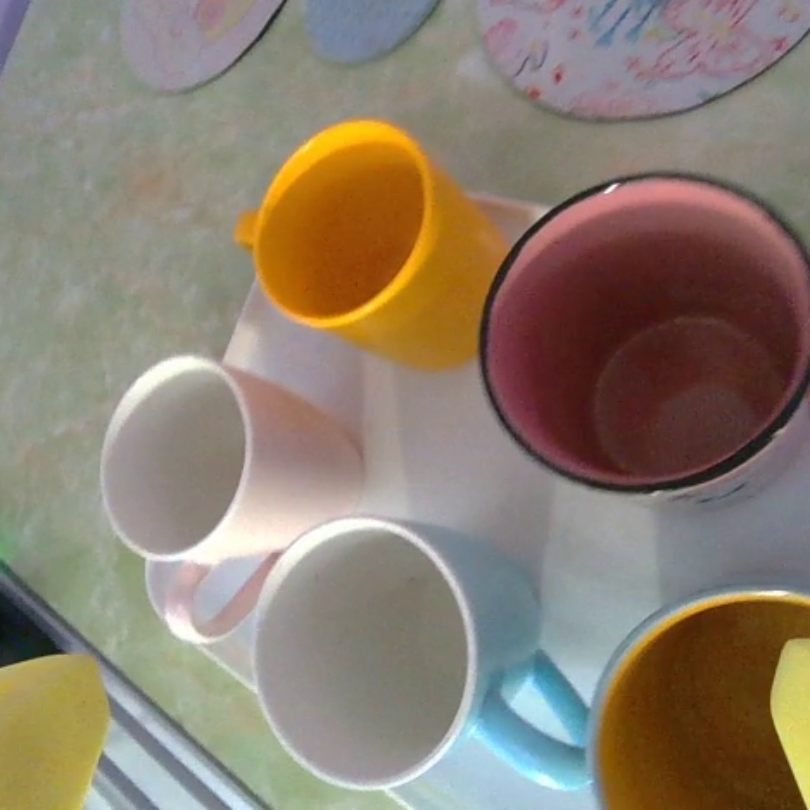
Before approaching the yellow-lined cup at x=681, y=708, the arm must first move 3.6 inches right and 5.0 inches down.
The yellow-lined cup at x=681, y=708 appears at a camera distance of 9.6 inches.
